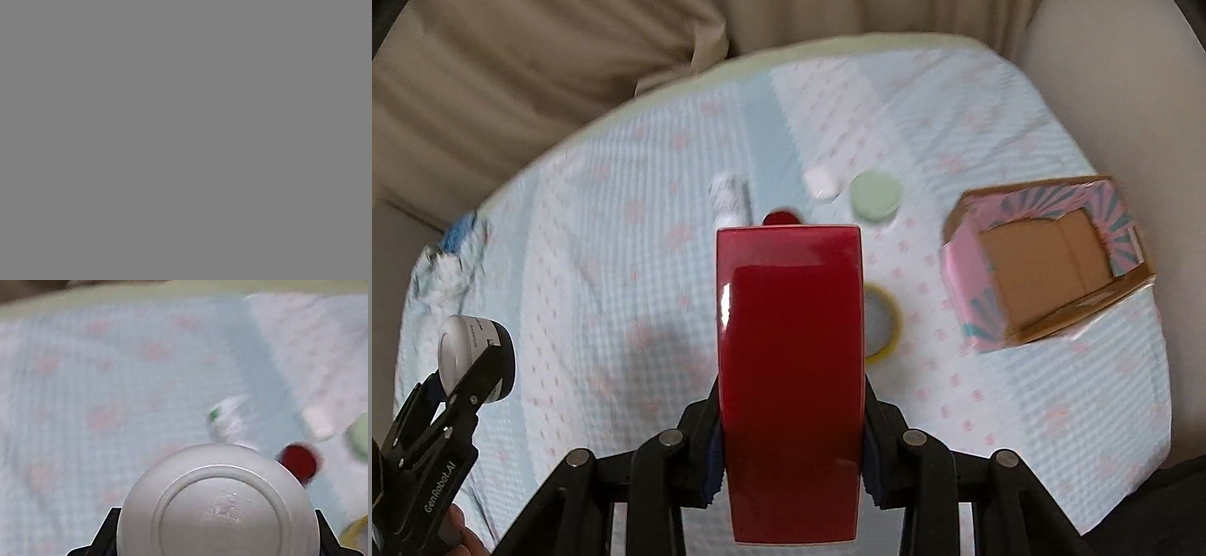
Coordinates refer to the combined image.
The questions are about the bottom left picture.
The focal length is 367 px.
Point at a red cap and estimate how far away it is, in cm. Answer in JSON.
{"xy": [298, 461], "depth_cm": 44.2}
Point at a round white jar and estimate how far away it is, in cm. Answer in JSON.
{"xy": [218, 540], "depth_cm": 9.2}
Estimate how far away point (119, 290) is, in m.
0.663
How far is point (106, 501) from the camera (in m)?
0.405
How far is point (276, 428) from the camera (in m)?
0.493
